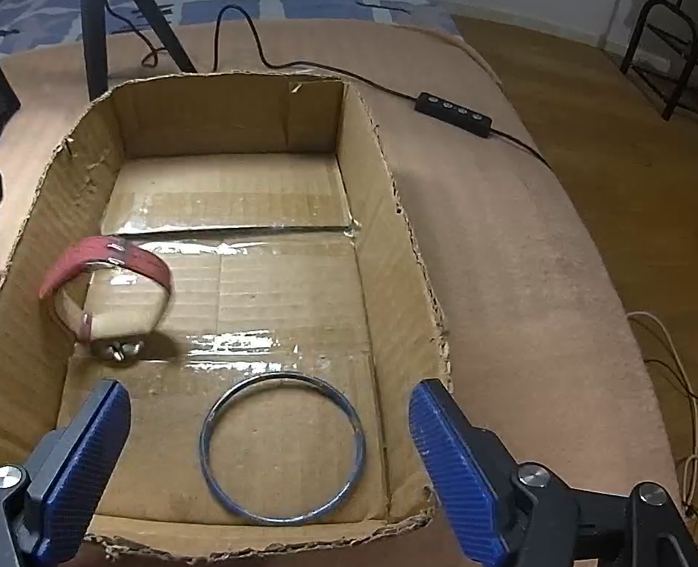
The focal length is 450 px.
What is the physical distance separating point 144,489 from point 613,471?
0.790 feet

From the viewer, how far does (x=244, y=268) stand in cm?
24.3

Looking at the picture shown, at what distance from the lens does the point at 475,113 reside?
0.373m

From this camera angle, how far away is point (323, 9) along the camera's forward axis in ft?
1.784

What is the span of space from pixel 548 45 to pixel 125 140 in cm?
172.1

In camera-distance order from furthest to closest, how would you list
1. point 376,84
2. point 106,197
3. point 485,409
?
point 376,84 → point 106,197 → point 485,409

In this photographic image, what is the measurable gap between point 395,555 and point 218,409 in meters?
0.105

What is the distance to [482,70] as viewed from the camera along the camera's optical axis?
0.466m

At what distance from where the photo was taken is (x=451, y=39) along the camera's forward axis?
501 mm

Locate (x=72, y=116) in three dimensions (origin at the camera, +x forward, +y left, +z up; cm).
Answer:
(33.1, 24.5, 15.3)

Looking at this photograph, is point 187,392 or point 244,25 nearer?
point 187,392

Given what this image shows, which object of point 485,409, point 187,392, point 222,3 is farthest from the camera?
point 222,3

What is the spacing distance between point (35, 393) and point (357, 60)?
41.5cm

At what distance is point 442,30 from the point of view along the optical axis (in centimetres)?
54.0

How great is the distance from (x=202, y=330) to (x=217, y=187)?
0.106 m

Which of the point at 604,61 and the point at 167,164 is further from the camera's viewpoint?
the point at 604,61

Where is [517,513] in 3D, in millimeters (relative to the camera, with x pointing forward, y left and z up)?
(73, -33, -43)

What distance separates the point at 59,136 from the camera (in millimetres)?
312

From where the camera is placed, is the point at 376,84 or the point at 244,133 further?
the point at 376,84

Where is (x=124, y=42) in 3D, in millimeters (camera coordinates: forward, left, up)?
(423, 252, 283)

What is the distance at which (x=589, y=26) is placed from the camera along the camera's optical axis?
1504 millimetres

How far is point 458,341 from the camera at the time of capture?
0.793 ft

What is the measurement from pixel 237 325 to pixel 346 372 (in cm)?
5.9
